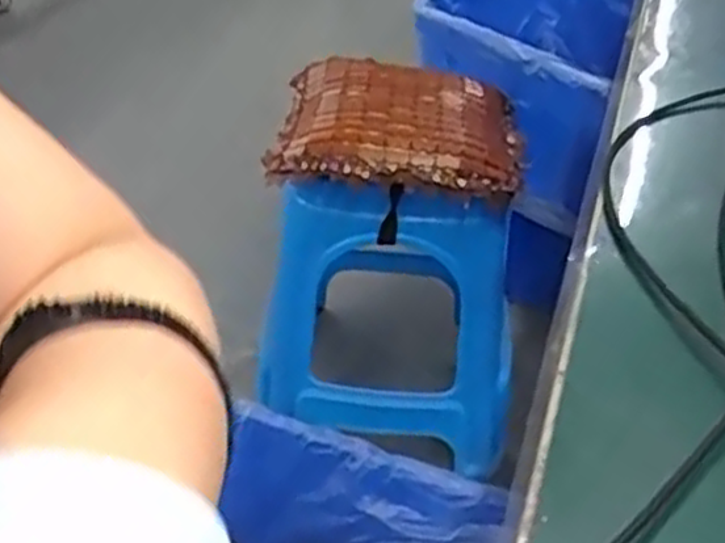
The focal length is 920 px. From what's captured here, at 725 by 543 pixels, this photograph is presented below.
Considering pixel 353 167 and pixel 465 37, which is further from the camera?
pixel 465 37

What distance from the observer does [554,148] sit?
119.1 centimetres

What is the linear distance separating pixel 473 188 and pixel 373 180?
111 mm

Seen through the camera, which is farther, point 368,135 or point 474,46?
point 474,46

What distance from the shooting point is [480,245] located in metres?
1.109

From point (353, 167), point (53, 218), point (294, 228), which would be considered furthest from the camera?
point (294, 228)

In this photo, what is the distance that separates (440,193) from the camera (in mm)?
1028

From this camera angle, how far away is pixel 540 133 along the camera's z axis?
1.201m

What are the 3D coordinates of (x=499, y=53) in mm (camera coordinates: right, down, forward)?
(179, -286, 1207)

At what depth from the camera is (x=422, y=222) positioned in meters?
1.072

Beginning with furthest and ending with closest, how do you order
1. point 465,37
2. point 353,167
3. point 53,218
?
1. point 465,37
2. point 353,167
3. point 53,218

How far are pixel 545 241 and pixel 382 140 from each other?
380mm

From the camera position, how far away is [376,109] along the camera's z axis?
1079 mm

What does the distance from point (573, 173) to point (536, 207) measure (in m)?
0.100

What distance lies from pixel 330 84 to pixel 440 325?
1.632ft

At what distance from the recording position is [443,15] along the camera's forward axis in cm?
123.2

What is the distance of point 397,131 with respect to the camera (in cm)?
103.6

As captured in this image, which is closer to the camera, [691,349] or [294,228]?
[691,349]

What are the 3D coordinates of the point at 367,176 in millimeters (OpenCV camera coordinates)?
(5, -105, 1021)

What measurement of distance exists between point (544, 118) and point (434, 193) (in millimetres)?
237

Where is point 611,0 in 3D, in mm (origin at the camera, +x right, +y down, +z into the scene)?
(363, -396, 1347)

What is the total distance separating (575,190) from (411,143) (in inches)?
11.44

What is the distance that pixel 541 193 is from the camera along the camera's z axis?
1.258m
